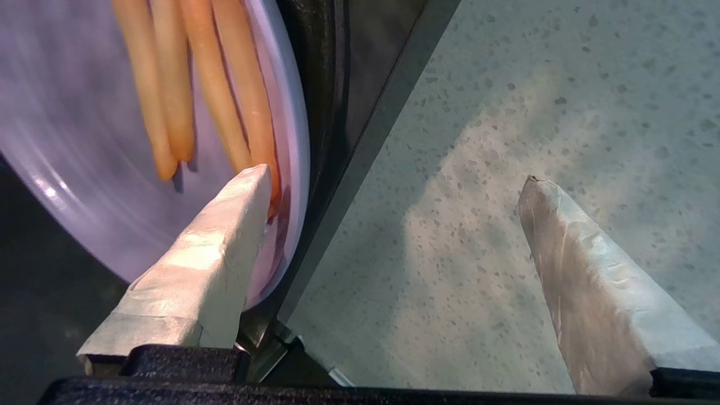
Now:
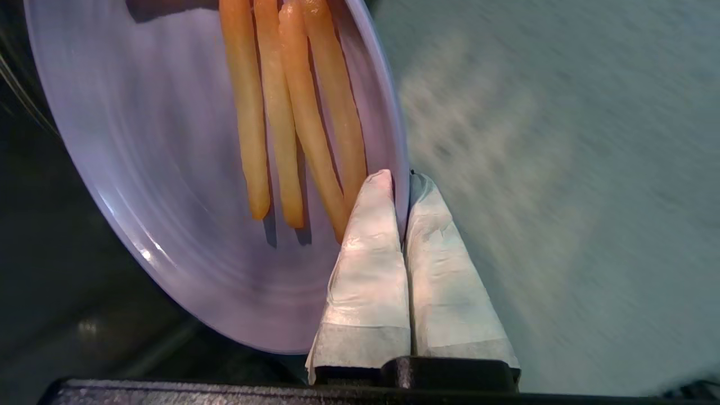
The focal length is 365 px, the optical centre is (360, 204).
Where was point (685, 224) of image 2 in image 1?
out of view
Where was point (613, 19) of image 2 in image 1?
out of view
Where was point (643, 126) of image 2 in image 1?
out of view
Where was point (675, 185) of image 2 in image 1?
out of view
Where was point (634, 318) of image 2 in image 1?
out of view
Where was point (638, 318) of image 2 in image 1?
out of view
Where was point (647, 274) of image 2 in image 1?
out of view
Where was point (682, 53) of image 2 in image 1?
out of view
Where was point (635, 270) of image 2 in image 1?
out of view
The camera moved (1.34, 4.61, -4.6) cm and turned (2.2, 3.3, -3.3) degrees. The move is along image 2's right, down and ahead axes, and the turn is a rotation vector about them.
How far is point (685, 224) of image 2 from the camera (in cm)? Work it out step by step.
Same point in image 1: out of view, so can't triangulate
Depth by eye ≈ 16.5 cm
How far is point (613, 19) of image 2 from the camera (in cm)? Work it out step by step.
Same point in image 1: out of view, so can't triangulate
Depth by eye ≈ 14.6 cm
